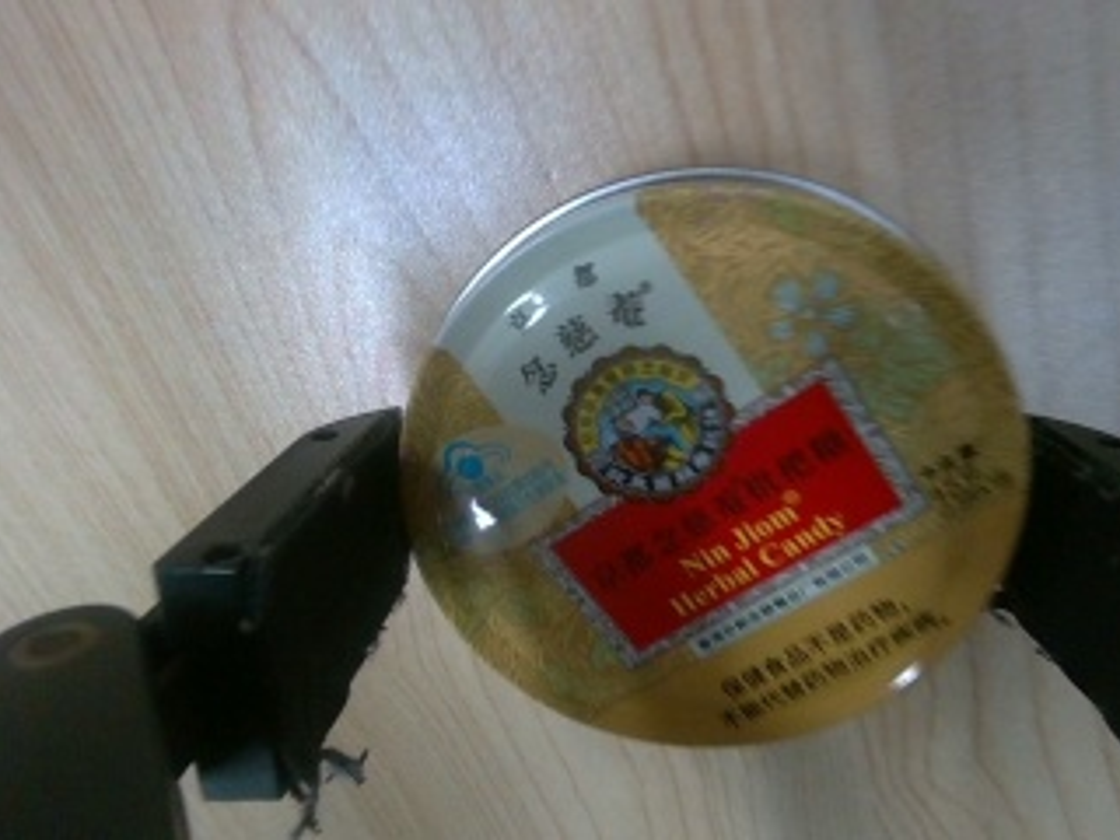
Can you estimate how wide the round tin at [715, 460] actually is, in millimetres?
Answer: about 63 millimetres
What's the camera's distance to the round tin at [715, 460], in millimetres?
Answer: about 78 millimetres
